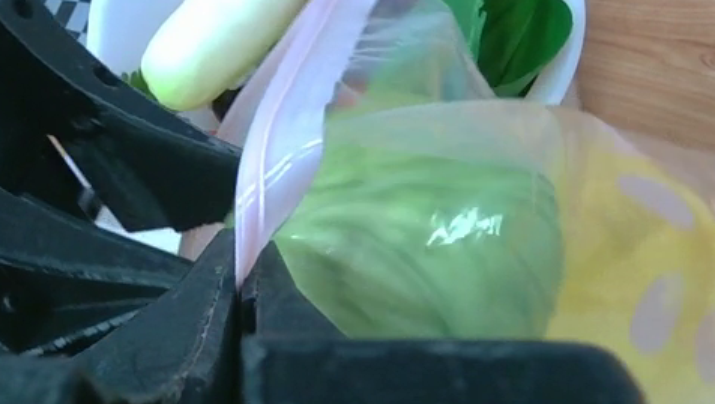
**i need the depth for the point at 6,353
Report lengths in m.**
Somewhere near 0.166m.

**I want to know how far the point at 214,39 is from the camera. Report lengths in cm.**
Looks like 44.0cm.

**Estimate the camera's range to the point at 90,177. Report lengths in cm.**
The depth is 20.9cm.

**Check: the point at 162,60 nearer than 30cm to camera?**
Nope.

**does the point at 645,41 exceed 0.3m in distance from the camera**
Yep.

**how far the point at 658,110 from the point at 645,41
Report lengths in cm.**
About 4.9cm.

